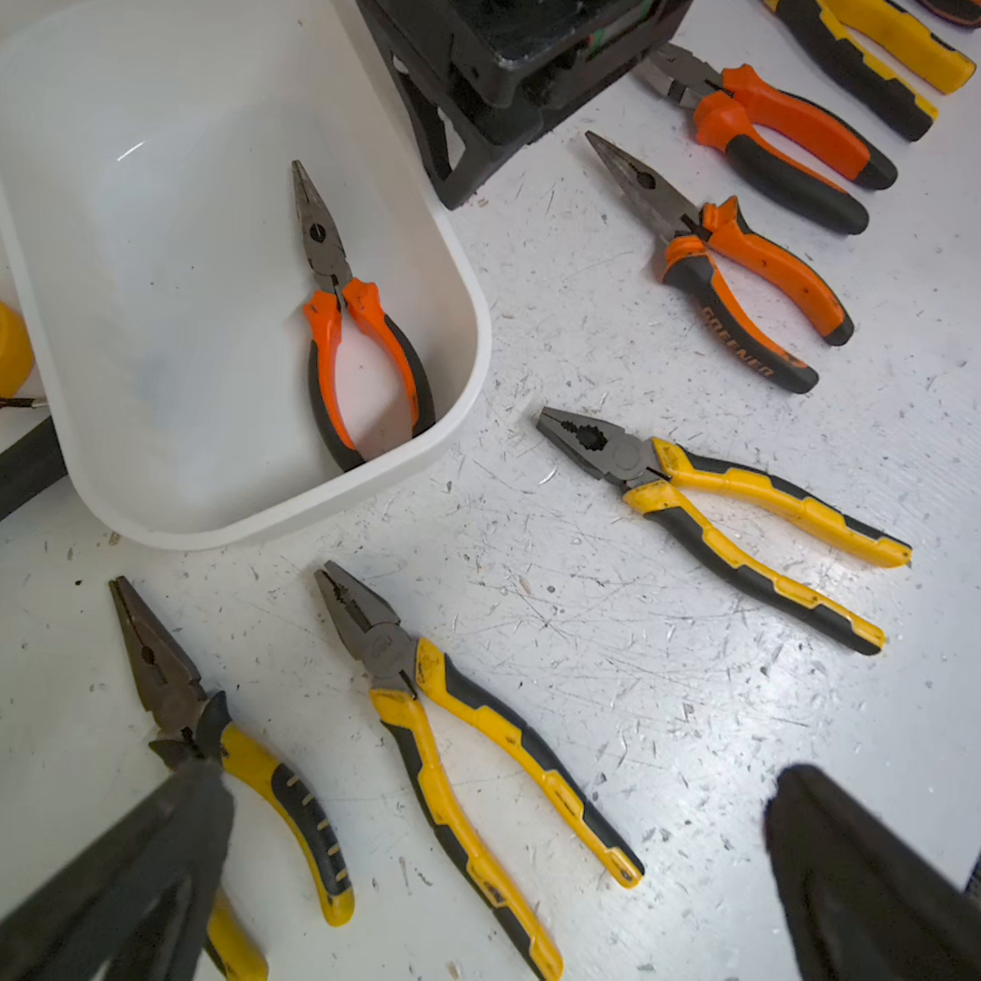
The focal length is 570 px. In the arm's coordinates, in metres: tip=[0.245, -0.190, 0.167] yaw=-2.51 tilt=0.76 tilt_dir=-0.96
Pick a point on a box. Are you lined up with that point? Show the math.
Box: pixel (165, 340)
Spot straight below the gripper: (495, 708)
Error right in the image ~ -0.165 m
Error up in the image ~ 0.162 m
Image right, in the arm's axes = (cos(yaw), sin(yaw)) = (cos(-2.51), sin(-2.51)) = (-0.807, -0.590)
Image up, in the arm's axes = (-sin(yaw), cos(yaw)) = (0.590, -0.807)
Move = error right * image right + error up * image up = -0.165 * (-0.807, -0.590) + 0.162 * (0.590, -0.807) = (0.229, -0.033) m
Target = tip + move = (0.245, -0.190) + (0.229, -0.033) = (0.474, -0.223) m
Length of the move = sqrt(0.229**2 + (-0.033)**2) = 0.231 m
Lined up (within 0.02 m)? 0.231 >= 0.02, so no
